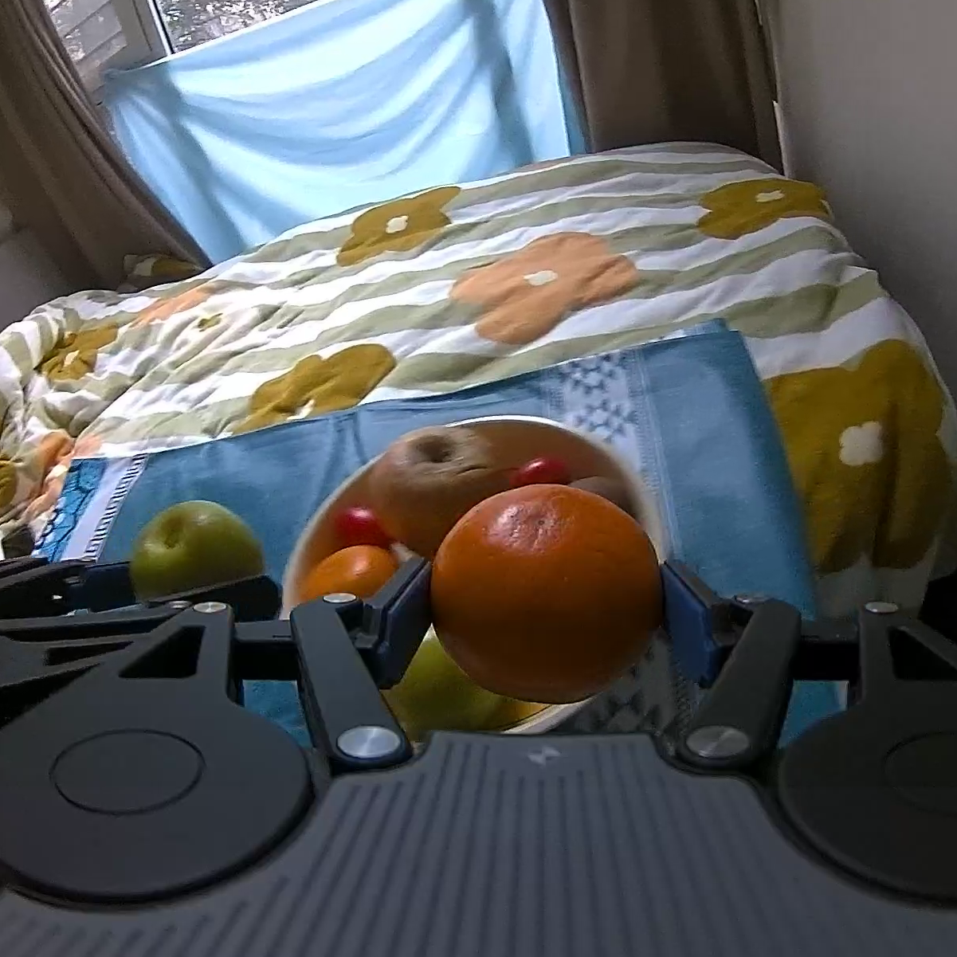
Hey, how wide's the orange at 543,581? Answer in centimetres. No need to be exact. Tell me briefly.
The orange at 543,581: about 5 cm.
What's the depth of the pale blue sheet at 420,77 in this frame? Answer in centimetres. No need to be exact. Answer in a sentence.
That's 134 cm.
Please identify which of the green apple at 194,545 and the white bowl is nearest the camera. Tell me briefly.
Looks like the green apple.
